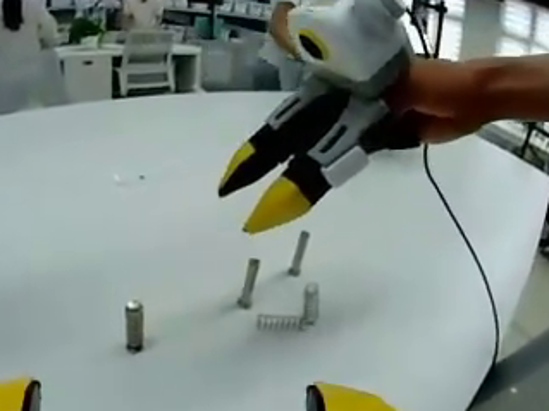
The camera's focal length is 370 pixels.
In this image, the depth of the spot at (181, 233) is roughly 47.6 centimetres.
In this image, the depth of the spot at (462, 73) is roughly 24.3 centimetres.
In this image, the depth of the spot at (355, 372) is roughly 32.5 centimetres.
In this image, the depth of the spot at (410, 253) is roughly 54.6 centimetres.
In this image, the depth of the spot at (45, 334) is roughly 27.6 centimetres.
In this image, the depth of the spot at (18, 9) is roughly 163.7 centimetres.
